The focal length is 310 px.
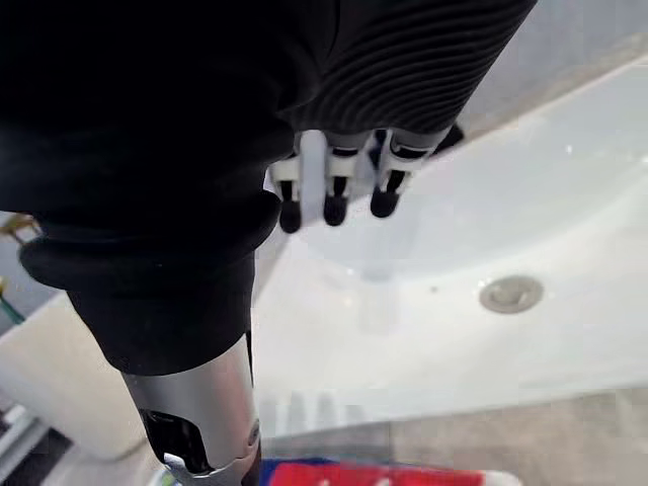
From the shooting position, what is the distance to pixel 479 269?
36.4 centimetres

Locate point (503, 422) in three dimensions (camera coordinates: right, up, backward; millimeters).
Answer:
(67, -60, -109)

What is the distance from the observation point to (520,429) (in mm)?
104

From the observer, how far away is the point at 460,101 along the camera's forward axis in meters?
0.079

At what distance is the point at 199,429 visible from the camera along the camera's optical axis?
71 mm

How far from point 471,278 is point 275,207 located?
1.170ft

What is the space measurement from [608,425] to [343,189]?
4.76 inches

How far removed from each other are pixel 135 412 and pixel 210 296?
0.245 metres

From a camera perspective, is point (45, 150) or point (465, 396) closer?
point (45, 150)

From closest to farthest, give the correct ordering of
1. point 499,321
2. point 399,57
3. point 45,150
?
1. point 45,150
2. point 399,57
3. point 499,321

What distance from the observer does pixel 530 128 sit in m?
0.320

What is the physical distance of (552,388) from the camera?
0.365ft

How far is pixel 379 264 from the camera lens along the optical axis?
1.368 ft

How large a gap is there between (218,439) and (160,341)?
0.032m

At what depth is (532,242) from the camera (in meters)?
0.343

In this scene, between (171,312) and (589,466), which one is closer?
(171,312)

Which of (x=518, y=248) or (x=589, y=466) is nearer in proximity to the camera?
(x=589, y=466)

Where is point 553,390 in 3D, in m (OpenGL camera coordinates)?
(0.086, -0.049, -0.110)

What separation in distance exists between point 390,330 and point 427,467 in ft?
0.849

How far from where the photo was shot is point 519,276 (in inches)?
12.96

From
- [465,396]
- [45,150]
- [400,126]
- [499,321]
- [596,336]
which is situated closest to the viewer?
[45,150]

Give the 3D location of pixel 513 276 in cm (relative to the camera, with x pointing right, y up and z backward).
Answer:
(21.6, -2.4, -33.4)

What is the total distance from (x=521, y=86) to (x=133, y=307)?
49.3cm
